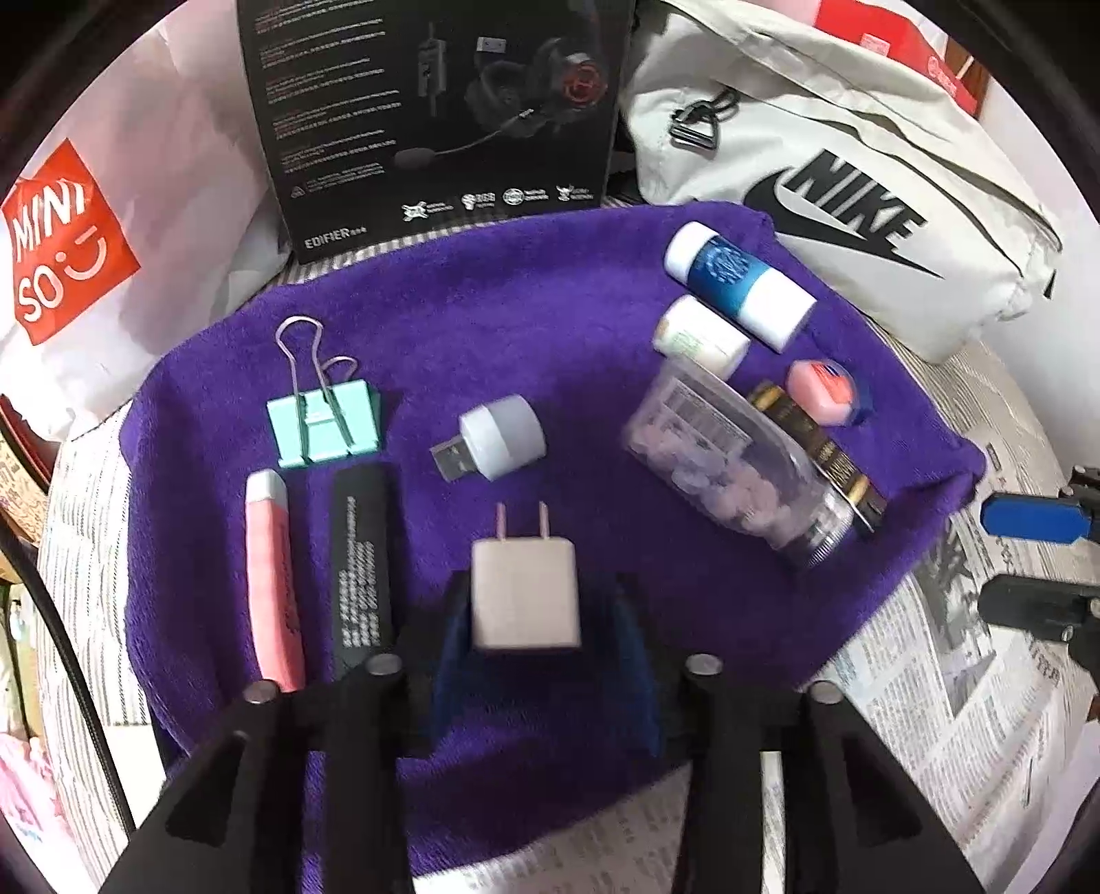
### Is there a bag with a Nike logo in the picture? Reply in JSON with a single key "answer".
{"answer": "yes"}

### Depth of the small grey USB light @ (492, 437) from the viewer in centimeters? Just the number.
12.8

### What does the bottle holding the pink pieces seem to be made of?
Clear plastic

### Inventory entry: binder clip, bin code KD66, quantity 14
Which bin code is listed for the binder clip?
KD66

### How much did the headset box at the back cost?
The photo can't tell me that.

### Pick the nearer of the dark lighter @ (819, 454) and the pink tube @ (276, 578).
pink tube

